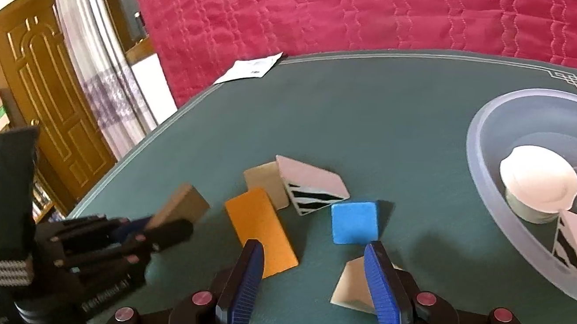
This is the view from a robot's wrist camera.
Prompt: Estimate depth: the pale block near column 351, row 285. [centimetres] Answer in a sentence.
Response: Along the camera's viewing axis, the pale block near column 351, row 285 is 14.9cm out.

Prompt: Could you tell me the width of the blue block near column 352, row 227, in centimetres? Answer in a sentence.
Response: For the blue block near column 352, row 227, the width is 3.2cm.

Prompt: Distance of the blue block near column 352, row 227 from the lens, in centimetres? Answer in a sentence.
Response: From where the picture was taken, the blue block near column 352, row 227 is about 17.3cm away.

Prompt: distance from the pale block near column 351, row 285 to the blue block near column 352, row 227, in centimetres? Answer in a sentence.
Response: As the crow flies, the pale block near column 351, row 285 to the blue block near column 352, row 227 is 3.9cm.

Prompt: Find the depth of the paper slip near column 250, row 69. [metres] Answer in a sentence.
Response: The range from the camera to the paper slip near column 250, row 69 is 0.541m.

